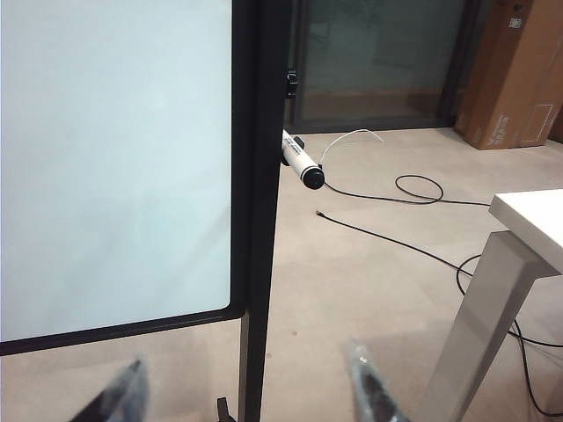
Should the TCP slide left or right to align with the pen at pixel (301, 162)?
Should be right.
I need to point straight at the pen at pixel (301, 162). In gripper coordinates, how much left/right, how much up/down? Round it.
In gripper coordinates, pointing the fingers straight at the pen at pixel (301, 162) calls for a shift of 0.02 m to the right and 0.03 m down.
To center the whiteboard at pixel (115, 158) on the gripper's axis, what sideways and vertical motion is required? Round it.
Move 0.12 m to the left and 0.04 m down.
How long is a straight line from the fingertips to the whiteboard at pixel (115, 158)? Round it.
Roughly 0.23 m.
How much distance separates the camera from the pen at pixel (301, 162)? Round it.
Around 0.27 m.
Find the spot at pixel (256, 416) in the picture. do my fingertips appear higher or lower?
The fingertips are higher in the picture.
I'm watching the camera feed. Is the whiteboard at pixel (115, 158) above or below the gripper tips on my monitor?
In the photo, the whiteboard at pixel (115, 158) is above the gripper tips.
